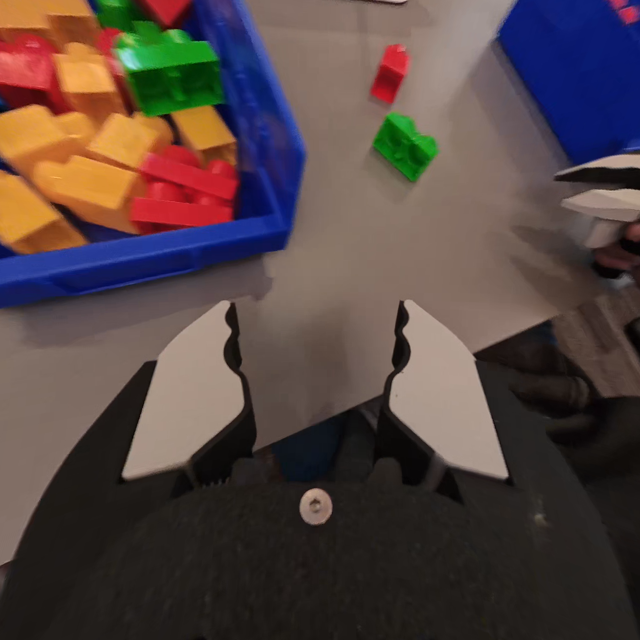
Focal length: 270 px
| depth order pixel (443, 197) vs pixel (35, 362) - farther | Pixel (443, 197) |
| farther item, pixel (413, 423) vs pixel (622, 63) | Pixel (622, 63) |
| pixel (198, 487) depth estimate | 6.4 cm |
| pixel (150, 328) depth from viewpoint | 19.4 cm |
